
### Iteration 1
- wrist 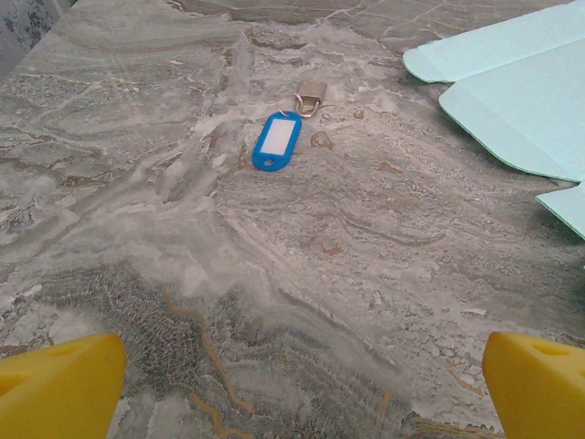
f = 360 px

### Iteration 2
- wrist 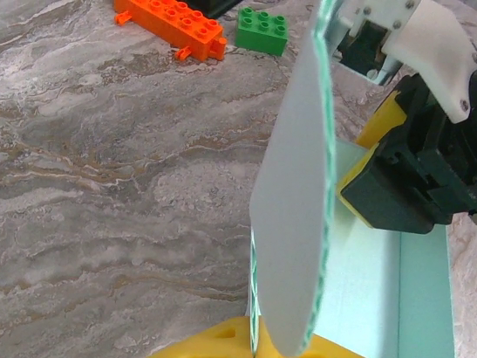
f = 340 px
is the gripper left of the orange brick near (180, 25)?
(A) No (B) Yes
A

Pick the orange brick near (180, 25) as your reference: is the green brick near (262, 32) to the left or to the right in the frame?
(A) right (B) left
A

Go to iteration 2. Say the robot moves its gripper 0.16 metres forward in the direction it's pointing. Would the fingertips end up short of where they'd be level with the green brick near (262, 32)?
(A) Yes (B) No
A

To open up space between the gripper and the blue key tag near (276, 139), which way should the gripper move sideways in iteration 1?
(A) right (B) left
A

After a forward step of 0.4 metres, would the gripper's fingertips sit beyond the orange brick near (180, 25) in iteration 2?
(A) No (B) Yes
B

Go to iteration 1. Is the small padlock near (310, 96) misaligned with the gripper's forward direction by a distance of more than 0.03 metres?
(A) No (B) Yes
B

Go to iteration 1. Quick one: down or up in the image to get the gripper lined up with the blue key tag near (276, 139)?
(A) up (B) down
A

